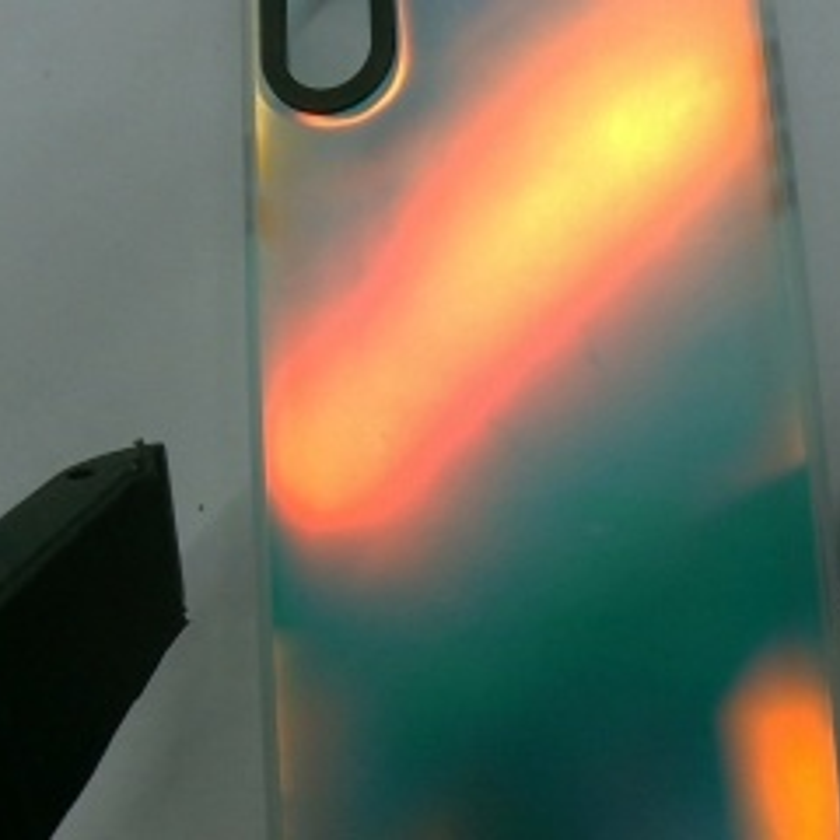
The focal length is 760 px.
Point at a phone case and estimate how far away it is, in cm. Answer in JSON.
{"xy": [540, 463], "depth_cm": 11.3}
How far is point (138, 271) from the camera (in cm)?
12.2
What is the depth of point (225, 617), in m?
0.12
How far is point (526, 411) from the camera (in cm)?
11.4
